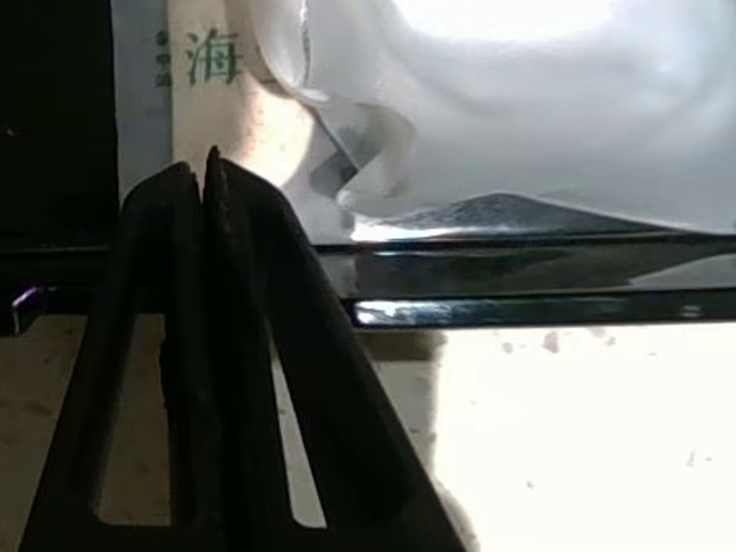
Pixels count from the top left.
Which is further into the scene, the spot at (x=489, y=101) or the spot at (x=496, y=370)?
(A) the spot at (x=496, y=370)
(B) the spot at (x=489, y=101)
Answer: A
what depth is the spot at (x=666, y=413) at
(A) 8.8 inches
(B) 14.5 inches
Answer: A
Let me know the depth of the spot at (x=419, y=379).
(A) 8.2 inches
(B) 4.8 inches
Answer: A
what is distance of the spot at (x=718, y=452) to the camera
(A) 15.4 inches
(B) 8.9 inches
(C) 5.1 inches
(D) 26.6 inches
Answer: B
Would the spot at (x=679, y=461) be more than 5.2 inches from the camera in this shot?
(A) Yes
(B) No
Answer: A
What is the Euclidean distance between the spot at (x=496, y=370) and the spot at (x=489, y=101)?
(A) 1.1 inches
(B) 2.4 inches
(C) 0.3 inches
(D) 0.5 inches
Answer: B
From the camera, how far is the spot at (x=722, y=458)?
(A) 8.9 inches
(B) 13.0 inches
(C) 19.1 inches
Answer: A
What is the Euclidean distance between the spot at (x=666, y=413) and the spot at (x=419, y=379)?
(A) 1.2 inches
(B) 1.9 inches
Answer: B
